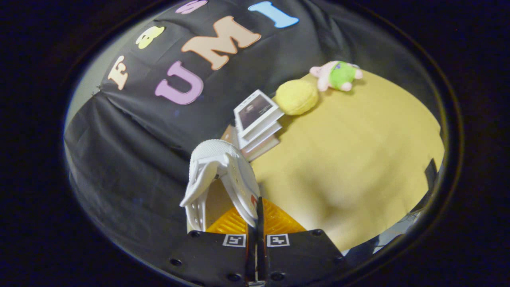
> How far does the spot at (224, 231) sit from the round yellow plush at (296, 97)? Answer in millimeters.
471 millimeters.
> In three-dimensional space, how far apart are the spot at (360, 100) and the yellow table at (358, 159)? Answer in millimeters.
268 millimeters.
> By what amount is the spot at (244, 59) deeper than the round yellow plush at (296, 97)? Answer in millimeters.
187 millimeters.
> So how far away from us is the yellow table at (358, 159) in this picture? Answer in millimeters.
267 millimeters.
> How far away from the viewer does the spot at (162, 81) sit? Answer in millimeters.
599 millimeters.
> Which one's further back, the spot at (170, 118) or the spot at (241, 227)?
The spot at (170, 118).
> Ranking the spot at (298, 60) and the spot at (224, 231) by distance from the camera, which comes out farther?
The spot at (298, 60).
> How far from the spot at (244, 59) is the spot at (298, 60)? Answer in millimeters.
329 millimeters.
